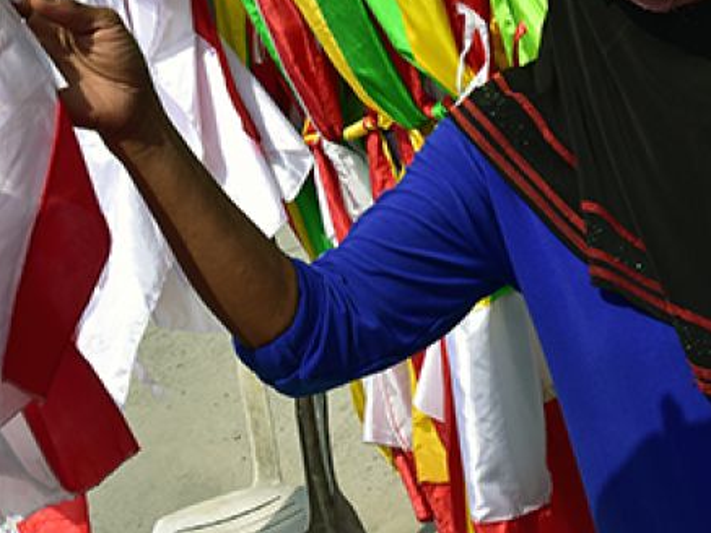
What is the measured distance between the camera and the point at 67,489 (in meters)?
1.46

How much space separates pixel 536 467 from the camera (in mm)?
2247

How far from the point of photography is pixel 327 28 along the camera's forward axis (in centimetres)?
255

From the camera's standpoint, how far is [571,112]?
1282 mm

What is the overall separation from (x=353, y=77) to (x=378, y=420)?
88 centimetres

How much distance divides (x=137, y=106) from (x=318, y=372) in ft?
1.20

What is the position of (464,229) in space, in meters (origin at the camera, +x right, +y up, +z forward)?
(0.13, 0.05, 1.34)

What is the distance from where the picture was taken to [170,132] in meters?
1.23

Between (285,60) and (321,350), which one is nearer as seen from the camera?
(321,350)

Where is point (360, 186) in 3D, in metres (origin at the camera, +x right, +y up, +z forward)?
(0.01, 0.23, 3.02)

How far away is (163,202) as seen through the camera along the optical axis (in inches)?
48.3

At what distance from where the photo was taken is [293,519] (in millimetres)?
2947

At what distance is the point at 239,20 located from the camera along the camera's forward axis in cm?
310

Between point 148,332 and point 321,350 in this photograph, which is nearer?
point 321,350

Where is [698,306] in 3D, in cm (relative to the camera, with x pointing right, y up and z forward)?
(36, -4, 114)

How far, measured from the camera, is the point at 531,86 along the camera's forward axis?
1350 millimetres

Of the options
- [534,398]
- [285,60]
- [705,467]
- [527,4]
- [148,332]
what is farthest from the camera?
[148,332]

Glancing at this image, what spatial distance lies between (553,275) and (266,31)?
1.79 metres

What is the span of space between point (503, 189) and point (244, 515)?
1968 mm

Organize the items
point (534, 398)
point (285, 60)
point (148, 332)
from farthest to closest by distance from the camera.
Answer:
point (148, 332)
point (285, 60)
point (534, 398)

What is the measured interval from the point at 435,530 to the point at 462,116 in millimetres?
2889

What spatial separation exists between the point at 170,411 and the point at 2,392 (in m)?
3.95
